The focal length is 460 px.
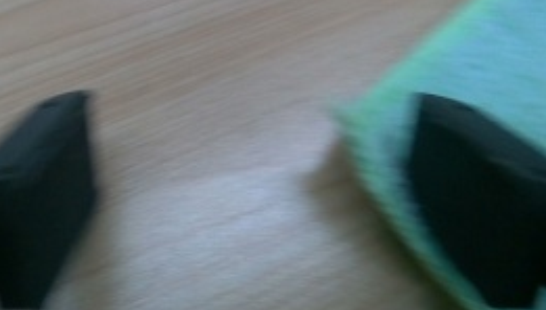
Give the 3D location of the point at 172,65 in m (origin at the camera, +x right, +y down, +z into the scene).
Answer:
(-0.026, -0.023, 0.116)

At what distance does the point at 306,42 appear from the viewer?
0.405ft

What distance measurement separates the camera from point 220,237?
0.329ft

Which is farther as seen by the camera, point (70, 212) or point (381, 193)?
point (381, 193)

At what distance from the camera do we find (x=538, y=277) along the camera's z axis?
73 millimetres

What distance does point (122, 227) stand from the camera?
0.322 ft

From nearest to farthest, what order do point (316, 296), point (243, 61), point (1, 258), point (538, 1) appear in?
point (1, 258) < point (316, 296) < point (243, 61) < point (538, 1)

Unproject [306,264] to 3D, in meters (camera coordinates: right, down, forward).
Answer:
(0.007, 0.024, 0.101)

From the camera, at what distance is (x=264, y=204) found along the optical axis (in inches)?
4.11

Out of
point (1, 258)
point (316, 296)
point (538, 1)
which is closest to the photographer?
point (1, 258)

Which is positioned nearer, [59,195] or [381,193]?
[59,195]

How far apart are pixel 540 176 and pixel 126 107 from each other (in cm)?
8.6

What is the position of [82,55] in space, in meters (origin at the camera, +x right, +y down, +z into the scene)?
(-0.050, -0.026, 0.113)

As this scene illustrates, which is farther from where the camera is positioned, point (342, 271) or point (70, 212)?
point (342, 271)

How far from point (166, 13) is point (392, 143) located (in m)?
0.069

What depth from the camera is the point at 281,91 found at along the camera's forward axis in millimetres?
117

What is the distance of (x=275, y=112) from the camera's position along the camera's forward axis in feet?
0.374

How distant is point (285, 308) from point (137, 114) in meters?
0.056

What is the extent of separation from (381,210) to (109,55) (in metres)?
0.077

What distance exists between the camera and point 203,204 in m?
0.103

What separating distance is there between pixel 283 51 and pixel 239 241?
0.171 ft

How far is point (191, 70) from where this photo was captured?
0.379 ft

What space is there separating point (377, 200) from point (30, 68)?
3.60 inches
